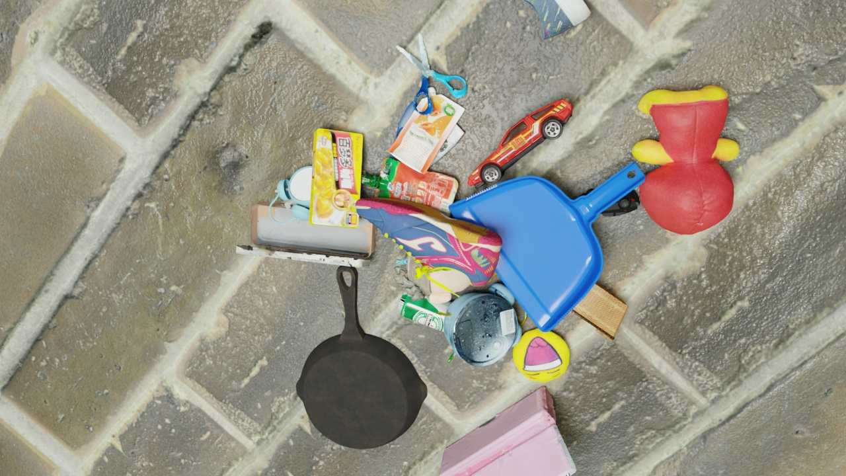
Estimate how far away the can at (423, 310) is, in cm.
102.1
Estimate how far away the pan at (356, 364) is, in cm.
107.6
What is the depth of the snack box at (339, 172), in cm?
96.1
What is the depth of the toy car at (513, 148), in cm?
91.2
